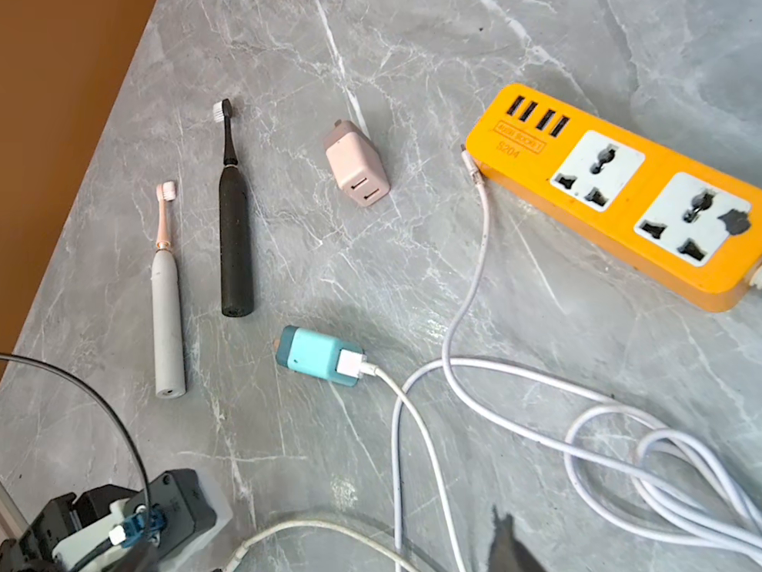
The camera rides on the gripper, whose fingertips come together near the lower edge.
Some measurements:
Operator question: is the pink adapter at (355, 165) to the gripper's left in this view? No.
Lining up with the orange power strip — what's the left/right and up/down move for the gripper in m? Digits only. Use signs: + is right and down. (0.152, -0.004)
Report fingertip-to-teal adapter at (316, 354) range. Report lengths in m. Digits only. 0.252
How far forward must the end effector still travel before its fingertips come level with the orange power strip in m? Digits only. 0.185
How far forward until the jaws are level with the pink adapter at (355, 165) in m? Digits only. 0.292
